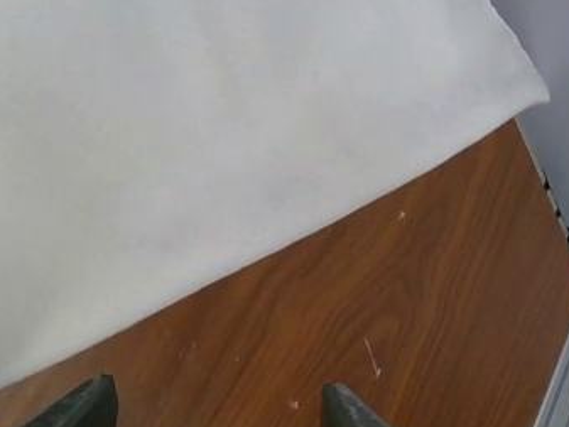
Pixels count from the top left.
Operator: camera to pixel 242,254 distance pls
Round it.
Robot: 29 centimetres
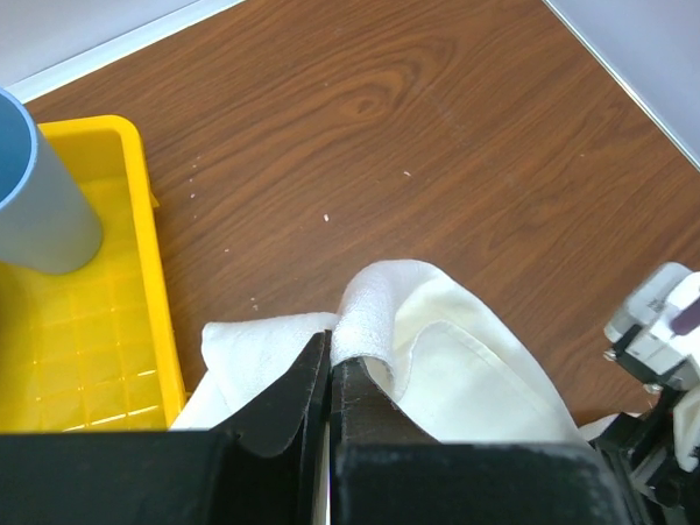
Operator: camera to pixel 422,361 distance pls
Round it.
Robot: 31 centimetres
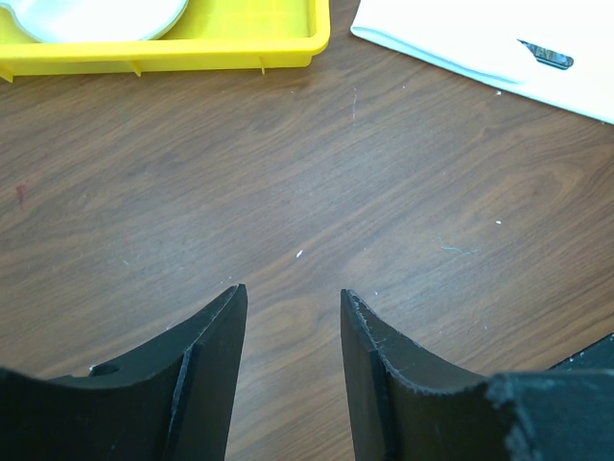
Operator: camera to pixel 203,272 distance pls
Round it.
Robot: 38 centimetres
